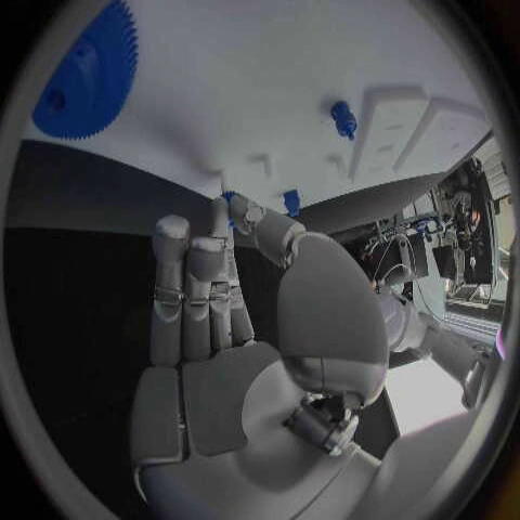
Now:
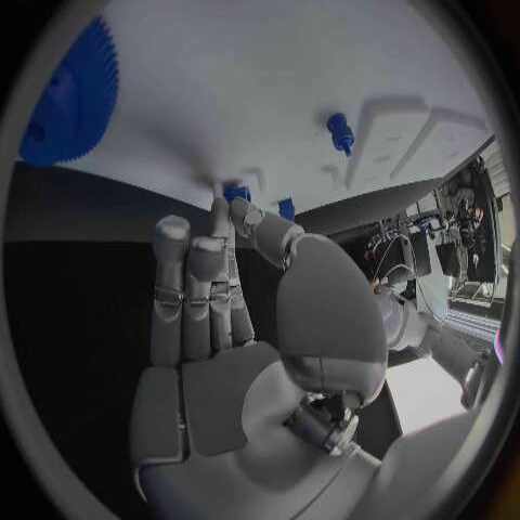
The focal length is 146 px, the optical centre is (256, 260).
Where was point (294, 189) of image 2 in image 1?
[300, 178]
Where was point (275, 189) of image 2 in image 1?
[281, 177]
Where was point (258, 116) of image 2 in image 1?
[265, 100]
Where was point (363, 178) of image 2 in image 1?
[365, 170]
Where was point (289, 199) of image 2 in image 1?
[295, 190]
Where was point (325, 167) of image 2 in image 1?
[330, 156]
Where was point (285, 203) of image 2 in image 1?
[290, 194]
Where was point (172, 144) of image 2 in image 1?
[180, 126]
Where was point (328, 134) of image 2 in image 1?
[332, 122]
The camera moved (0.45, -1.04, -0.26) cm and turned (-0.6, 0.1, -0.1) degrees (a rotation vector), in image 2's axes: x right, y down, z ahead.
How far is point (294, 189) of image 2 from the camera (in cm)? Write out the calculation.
In image 1: (300, 178)
Lens distortion: too large to triangulate
Estimated depth ~ 16.5 cm
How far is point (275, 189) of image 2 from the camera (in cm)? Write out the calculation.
In image 1: (281, 177)
Lens distortion: too large to triangulate
Estimated depth ~ 15.8 cm
